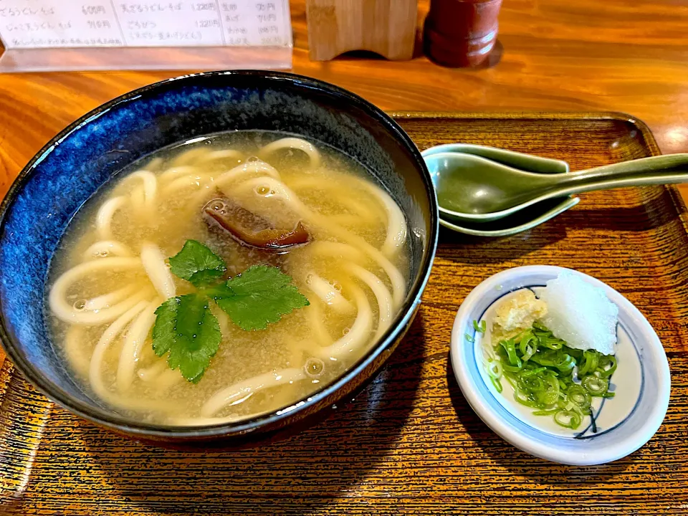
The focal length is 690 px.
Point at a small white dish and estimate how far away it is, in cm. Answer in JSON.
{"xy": [610, 413], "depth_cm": 29.9}
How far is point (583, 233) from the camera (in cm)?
36.7
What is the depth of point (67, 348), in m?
0.295
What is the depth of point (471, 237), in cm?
36.3
